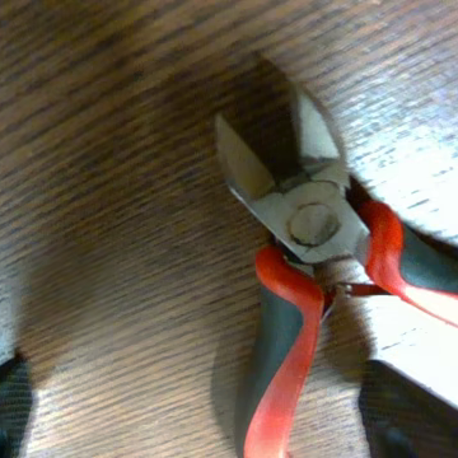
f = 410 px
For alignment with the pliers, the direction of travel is right.
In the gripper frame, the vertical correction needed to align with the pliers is 4 centimeters up.
